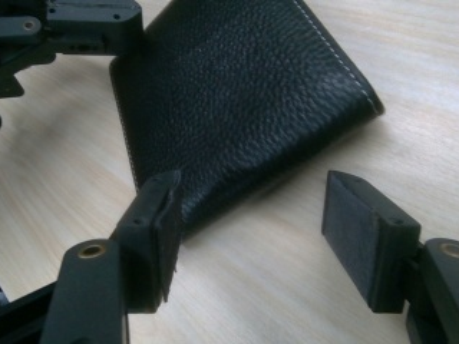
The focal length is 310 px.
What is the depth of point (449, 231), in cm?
9.0
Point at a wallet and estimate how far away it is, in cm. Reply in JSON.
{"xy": [243, 89], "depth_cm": 11.7}
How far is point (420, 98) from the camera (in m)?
0.10
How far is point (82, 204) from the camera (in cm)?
18.0
